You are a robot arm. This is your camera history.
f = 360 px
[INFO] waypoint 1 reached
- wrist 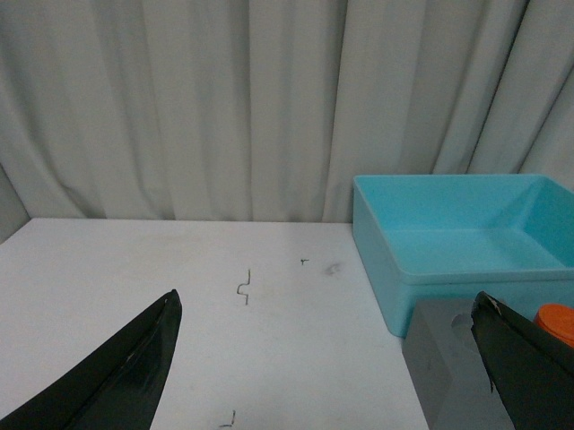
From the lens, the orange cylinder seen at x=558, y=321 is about 13 in away.
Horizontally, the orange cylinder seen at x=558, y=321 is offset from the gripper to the right.
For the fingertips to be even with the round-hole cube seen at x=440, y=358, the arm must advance 5 in.
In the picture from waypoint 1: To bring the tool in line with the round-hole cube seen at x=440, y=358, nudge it right.
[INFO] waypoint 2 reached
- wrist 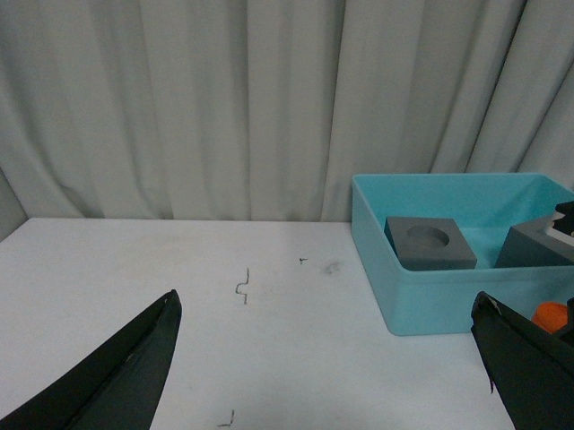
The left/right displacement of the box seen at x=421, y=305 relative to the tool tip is 5 in right.
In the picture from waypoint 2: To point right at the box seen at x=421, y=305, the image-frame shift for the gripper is down.
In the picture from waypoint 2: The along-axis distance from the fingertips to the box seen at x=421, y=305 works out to 8 in.
